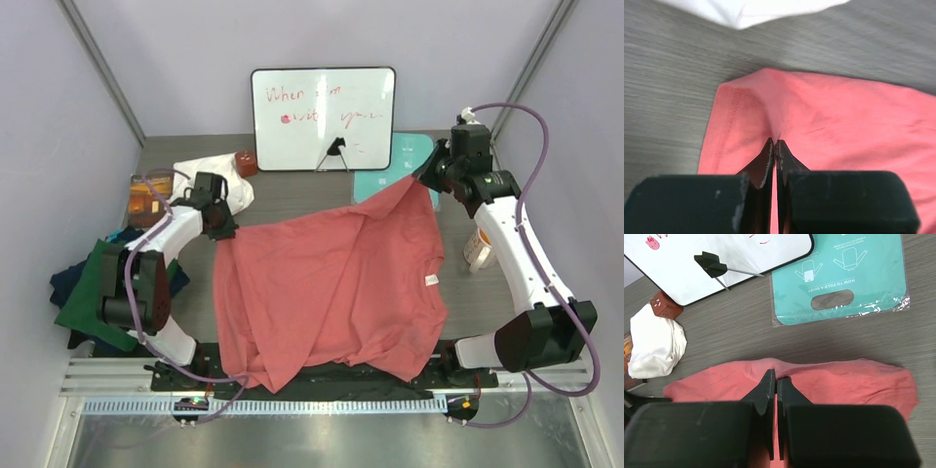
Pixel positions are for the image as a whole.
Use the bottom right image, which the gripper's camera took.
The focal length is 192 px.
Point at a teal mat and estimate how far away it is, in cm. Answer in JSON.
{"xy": [838, 278], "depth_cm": 36.9}
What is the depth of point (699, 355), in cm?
53.8
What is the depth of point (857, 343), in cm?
35.6
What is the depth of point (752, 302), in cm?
45.9
